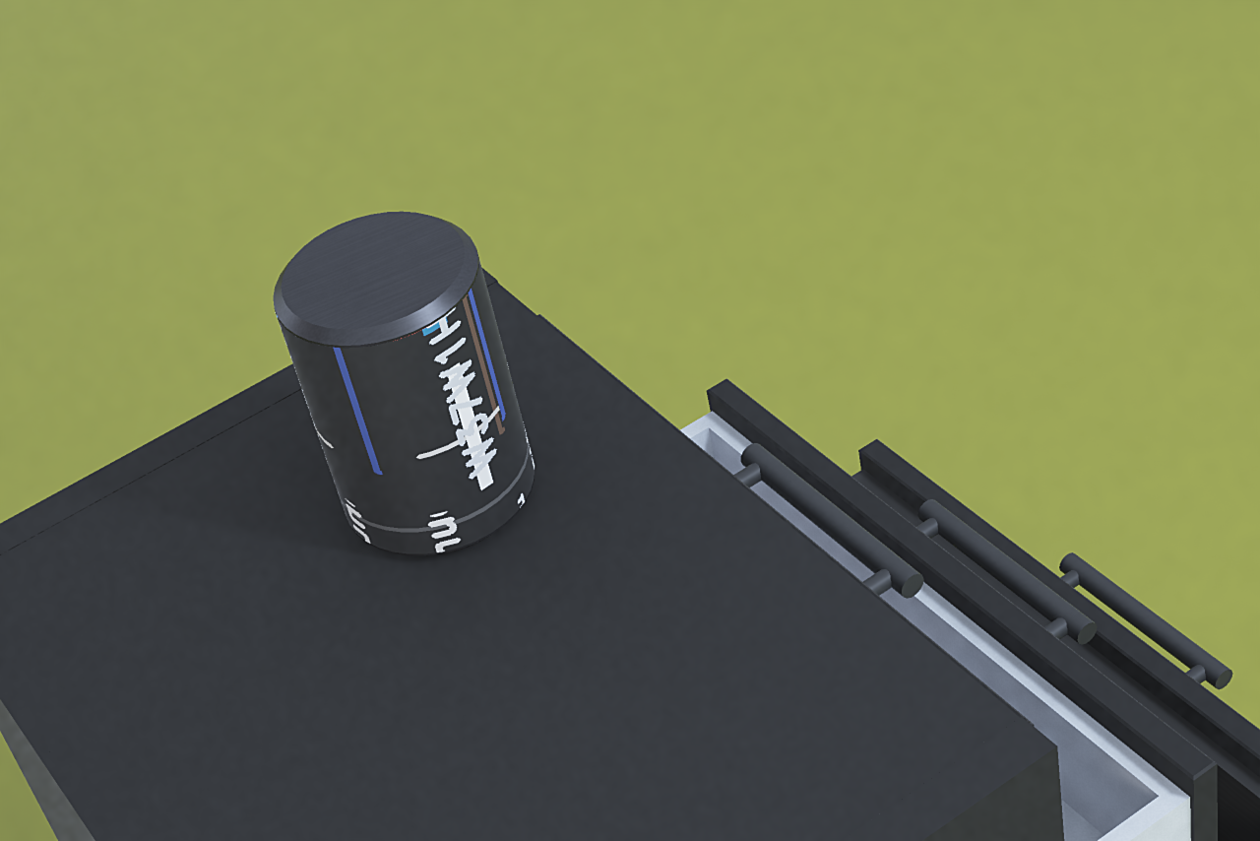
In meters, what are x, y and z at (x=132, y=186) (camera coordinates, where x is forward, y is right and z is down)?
(1.941, -0.416, -0.196)

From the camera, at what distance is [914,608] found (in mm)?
976

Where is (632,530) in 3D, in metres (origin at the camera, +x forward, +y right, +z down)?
(0.853, 0.001, 0.040)

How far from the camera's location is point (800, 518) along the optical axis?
103.3 cm

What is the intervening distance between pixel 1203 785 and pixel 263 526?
14.50 inches

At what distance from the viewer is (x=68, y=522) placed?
910 mm

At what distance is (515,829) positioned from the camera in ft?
2.483

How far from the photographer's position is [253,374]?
1.722 m

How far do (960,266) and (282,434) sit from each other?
84.6 cm

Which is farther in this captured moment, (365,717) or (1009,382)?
(1009,382)

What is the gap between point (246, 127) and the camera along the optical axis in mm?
1980

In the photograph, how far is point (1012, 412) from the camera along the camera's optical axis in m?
1.552

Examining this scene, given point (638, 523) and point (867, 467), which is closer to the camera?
point (638, 523)

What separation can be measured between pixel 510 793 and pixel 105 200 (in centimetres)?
126.7

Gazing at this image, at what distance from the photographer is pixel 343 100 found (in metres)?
1.985

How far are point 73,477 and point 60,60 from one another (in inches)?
23.41

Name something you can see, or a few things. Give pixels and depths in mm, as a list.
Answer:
- can (407, 381): 801 mm
